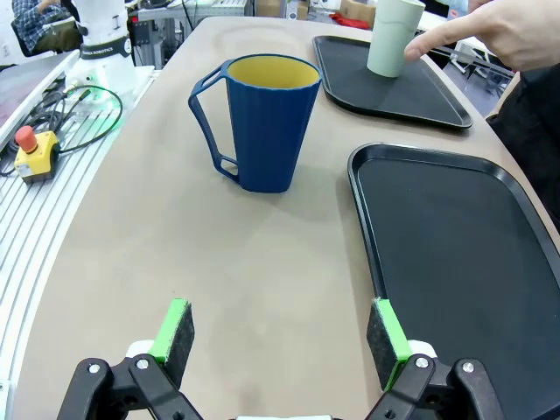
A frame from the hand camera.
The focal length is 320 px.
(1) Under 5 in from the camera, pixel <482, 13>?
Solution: No
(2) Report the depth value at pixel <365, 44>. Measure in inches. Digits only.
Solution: 25.1
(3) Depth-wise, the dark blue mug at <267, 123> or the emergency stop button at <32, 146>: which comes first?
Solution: dark blue mug
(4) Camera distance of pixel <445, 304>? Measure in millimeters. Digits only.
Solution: 240
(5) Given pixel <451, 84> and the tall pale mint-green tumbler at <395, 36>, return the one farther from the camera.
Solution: pixel <451, 84>
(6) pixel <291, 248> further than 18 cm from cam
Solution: Yes
